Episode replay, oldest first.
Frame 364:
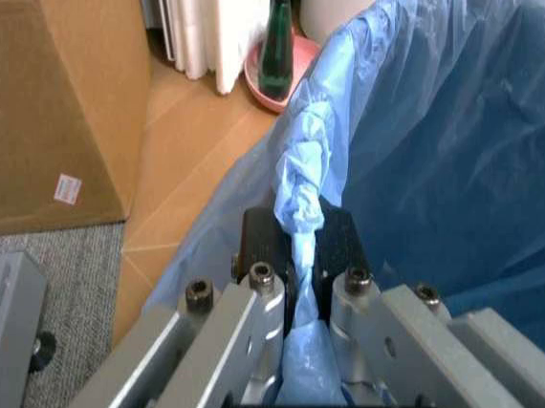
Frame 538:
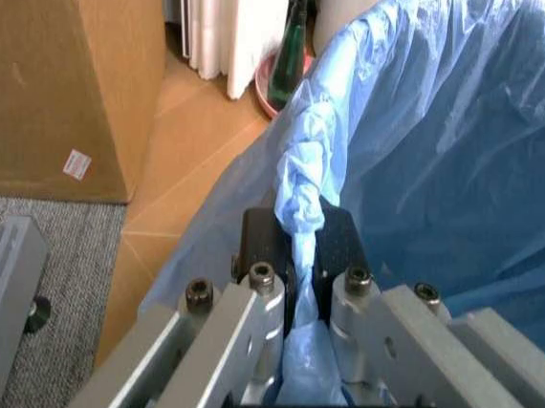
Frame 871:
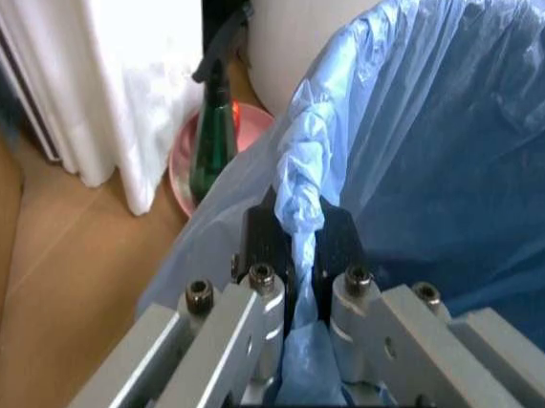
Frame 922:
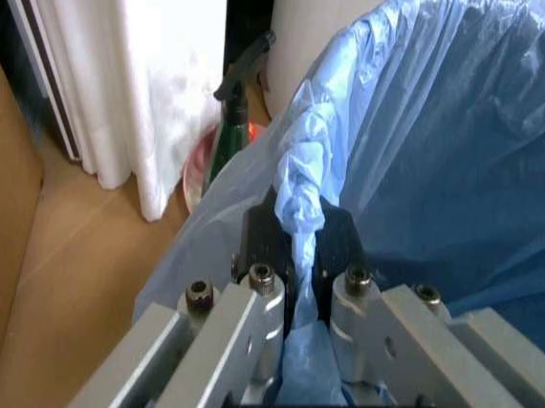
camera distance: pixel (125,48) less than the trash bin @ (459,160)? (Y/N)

N

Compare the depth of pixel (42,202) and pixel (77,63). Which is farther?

Pixel (42,202)

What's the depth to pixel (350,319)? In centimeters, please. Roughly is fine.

Approximately 9 centimeters

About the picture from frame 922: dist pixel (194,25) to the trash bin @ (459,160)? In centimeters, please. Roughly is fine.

Approximately 32 centimeters

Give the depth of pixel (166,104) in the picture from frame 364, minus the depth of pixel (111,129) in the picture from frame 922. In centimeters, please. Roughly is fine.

23 centimeters

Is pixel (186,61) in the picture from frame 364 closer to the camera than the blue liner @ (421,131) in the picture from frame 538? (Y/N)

N

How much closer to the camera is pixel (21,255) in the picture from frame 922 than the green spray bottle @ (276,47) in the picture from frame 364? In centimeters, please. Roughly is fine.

23 centimeters

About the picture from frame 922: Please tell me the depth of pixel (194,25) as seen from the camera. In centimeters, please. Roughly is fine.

Approximately 39 centimeters

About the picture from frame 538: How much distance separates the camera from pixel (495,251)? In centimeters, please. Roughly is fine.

Approximately 23 centimeters

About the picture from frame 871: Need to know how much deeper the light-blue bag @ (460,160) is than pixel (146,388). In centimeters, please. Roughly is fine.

Approximately 14 centimeters

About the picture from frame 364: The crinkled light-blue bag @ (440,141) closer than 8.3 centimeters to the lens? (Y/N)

N

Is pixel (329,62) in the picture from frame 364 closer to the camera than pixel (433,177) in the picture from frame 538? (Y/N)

Y

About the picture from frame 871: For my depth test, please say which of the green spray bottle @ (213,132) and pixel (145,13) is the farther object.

The green spray bottle @ (213,132)

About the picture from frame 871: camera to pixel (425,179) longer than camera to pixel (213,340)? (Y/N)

Y

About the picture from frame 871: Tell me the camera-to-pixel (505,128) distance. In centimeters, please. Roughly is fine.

Approximately 19 centimeters

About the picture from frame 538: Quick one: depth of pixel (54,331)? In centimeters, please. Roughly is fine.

Approximately 43 centimeters

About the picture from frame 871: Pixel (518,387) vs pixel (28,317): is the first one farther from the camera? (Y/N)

N

